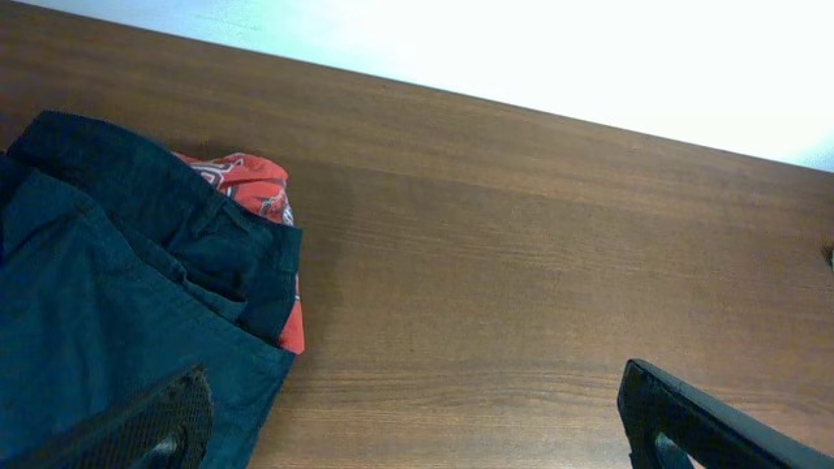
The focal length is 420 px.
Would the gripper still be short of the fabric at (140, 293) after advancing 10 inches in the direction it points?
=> No.
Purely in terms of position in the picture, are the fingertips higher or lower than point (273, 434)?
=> Higher.
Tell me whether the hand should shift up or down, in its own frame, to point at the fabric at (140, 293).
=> Down.
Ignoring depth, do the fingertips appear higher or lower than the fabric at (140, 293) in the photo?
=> Lower.
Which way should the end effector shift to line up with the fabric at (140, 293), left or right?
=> Left.
